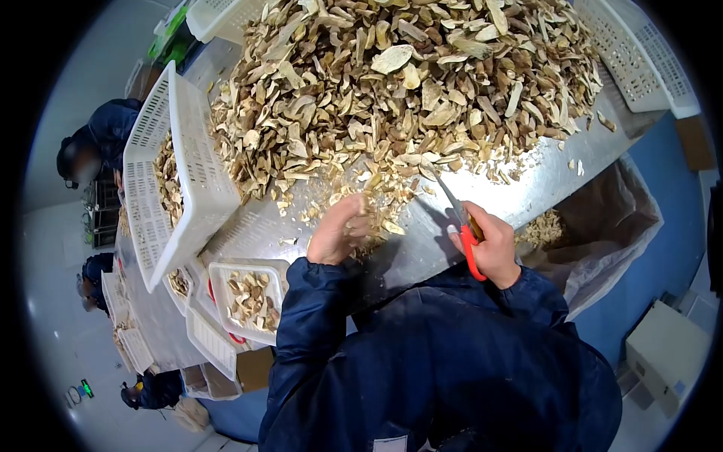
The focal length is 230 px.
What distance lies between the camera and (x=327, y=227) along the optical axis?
1.068 ft

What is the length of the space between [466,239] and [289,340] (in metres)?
0.328

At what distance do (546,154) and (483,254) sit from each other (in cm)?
24.2

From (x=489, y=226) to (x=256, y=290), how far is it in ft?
1.617

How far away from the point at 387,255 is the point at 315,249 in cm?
13.9

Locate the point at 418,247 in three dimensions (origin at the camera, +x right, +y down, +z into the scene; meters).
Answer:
(0.077, 0.013, 0.401)

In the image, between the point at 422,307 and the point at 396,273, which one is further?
the point at 396,273

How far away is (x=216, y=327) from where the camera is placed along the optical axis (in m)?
0.580

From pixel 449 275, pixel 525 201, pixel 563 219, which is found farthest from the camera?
pixel 563 219

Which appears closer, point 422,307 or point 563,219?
point 422,307

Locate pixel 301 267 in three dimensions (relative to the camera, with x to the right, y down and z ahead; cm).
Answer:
(-10.7, 4.1, 33.0)

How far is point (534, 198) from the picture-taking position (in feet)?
1.108

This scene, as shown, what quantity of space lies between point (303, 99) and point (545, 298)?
1.596 feet

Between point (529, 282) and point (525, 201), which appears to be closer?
point (529, 282)

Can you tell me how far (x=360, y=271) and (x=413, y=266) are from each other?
99 millimetres

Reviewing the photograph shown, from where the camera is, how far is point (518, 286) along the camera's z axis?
29.5cm

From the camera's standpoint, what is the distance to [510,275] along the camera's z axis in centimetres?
29.9

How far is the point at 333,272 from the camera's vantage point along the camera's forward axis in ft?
1.106

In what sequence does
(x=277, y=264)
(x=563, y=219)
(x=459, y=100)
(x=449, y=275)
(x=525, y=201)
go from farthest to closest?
1. (x=563, y=219)
2. (x=277, y=264)
3. (x=449, y=275)
4. (x=525, y=201)
5. (x=459, y=100)

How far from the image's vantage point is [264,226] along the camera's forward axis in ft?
1.552

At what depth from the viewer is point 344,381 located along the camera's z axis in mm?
219

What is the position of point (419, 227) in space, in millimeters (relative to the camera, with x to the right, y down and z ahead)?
(78, -22, 395)

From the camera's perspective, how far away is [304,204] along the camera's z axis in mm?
440
